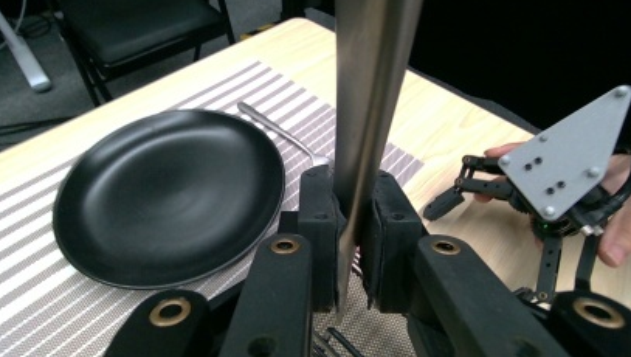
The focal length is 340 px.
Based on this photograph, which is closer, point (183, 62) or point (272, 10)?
point (183, 62)

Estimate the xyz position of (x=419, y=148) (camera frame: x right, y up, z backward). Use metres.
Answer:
(0.123, 0.036, -0.398)

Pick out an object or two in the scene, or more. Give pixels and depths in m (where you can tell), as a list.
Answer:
- fork [259, 117]
- black plate [166, 194]: 0.335 m

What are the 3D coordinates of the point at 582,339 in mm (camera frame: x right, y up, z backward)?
(42, -25, -52)

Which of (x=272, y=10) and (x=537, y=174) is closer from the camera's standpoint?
(x=537, y=174)

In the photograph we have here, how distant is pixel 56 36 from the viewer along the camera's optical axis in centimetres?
163.3

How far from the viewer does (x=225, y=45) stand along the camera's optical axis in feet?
5.030

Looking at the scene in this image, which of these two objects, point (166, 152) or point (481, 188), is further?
point (166, 152)

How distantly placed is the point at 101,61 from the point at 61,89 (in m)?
0.744

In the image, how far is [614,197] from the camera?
22.7 centimetres

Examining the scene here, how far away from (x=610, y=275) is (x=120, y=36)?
1.094 metres

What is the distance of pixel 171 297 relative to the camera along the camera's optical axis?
2.38 inches

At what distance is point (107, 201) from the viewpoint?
325 millimetres

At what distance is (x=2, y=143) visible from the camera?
47.43 inches

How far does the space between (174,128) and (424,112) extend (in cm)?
30.7

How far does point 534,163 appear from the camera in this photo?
0.225m

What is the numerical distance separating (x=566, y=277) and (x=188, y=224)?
0.348 meters

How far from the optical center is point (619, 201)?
0.225 metres
